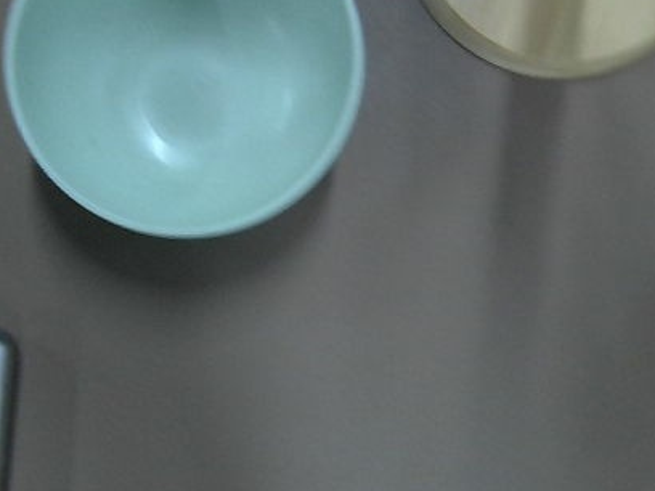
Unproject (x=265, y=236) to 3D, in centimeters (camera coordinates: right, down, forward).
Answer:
(-2.8, -0.4, 34.0)

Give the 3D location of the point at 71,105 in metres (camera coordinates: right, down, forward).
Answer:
(-0.107, -0.059, 0.311)

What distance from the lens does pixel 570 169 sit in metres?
0.349

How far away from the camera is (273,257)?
34.0cm

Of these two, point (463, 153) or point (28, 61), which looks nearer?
point (28, 61)

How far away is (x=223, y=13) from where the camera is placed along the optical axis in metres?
0.334

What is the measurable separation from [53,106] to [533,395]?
24.6 cm

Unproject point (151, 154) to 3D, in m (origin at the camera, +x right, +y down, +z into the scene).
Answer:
(-0.078, -0.040, 0.332)

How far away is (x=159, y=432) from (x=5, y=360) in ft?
0.245

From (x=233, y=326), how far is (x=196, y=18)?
139 millimetres

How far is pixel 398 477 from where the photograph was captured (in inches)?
13.43

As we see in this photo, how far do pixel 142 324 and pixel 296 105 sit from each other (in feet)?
0.397

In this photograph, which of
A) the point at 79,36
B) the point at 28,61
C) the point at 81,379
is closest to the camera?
the point at 28,61

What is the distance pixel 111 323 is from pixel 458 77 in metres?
0.195

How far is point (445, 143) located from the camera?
34.6 centimetres

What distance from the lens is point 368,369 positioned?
34.2 centimetres

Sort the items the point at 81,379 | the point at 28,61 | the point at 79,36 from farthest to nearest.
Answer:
the point at 81,379 → the point at 79,36 → the point at 28,61

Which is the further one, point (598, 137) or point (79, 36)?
point (598, 137)

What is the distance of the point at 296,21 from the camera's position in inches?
12.53

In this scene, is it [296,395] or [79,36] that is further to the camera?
[296,395]

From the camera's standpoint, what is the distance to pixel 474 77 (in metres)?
0.347

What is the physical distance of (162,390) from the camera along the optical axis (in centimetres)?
33.6

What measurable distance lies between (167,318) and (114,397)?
44 millimetres
